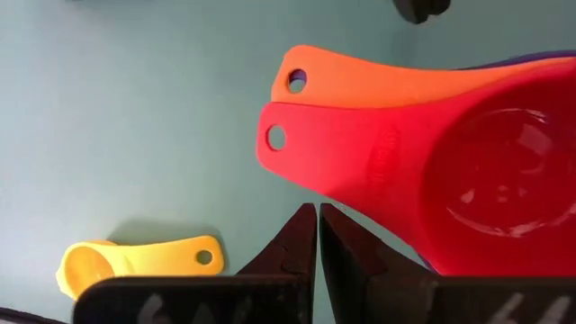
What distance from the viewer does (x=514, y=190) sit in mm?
105

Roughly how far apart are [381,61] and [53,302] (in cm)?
32.4

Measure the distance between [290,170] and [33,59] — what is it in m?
0.243

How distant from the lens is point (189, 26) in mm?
176

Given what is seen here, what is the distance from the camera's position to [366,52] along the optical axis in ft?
0.482

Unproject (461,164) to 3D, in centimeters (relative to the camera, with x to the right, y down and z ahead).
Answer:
(6.4, 0.0, 10.8)

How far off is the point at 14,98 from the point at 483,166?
324mm

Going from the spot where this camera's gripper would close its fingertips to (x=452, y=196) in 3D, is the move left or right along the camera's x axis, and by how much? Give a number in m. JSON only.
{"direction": "right", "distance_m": 0.051}

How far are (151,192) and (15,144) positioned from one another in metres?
0.141

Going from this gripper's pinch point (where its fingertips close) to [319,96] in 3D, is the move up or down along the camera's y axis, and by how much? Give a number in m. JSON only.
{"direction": "up", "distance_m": 0.042}

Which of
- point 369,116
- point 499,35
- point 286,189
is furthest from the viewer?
point 286,189

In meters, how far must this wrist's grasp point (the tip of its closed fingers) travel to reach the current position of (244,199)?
0.081

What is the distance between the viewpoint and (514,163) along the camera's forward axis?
10.4cm

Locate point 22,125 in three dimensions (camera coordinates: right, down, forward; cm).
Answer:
(-21.7, -3.2, 23.4)

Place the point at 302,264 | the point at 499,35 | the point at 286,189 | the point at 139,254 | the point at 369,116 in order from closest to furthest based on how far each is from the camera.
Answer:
the point at 302,264 → the point at 369,116 → the point at 499,35 → the point at 286,189 → the point at 139,254

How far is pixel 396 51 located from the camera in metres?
0.143

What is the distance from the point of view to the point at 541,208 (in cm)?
10.1

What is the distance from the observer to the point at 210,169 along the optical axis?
185 mm

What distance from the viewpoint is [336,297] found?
0.080m

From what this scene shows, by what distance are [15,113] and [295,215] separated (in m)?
0.272

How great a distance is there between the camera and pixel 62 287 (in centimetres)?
21.6

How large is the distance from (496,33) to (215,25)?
144 millimetres

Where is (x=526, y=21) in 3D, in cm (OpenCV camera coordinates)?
(10.2, -6.2, 12.5)

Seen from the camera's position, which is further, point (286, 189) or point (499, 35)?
point (286, 189)

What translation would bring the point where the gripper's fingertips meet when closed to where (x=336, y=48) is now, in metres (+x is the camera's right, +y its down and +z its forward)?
(0.014, -0.080, 0.042)

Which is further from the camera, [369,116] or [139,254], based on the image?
[139,254]
